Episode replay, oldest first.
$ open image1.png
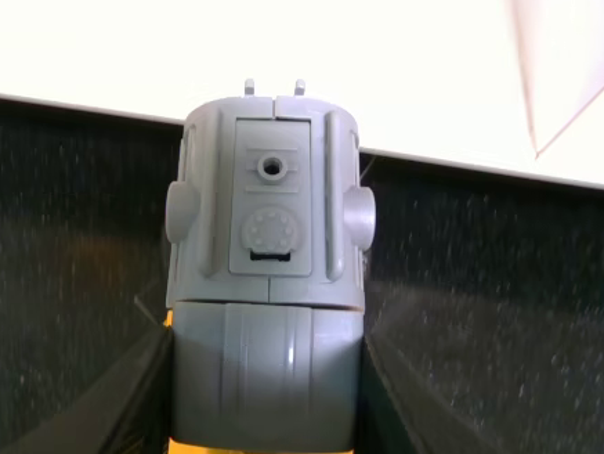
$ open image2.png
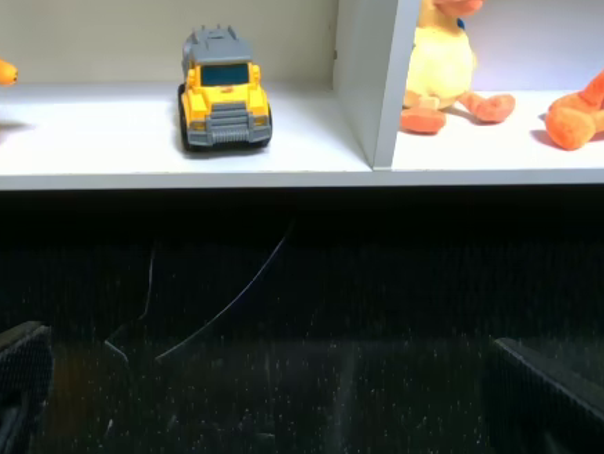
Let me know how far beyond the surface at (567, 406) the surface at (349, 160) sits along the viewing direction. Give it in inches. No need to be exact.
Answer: 9
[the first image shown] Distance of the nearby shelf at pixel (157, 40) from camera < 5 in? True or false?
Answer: false
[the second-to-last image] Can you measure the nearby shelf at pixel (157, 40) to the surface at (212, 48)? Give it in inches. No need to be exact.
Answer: 1
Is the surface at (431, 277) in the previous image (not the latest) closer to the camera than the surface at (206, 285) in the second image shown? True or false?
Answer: true
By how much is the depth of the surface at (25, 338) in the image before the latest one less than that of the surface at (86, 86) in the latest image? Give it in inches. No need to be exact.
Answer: 8
